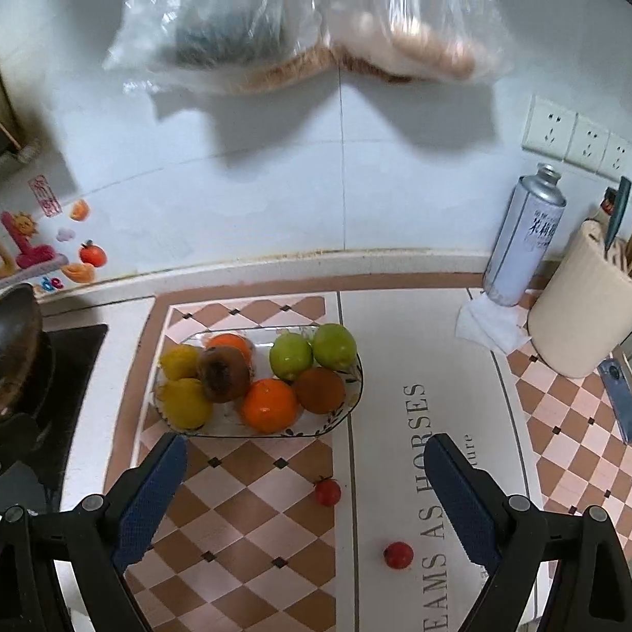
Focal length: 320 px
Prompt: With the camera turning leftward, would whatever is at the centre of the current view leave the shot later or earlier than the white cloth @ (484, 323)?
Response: Later.

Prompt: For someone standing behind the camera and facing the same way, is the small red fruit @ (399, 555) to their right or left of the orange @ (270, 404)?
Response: Right.

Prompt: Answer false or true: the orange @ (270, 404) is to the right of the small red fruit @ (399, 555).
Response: False.

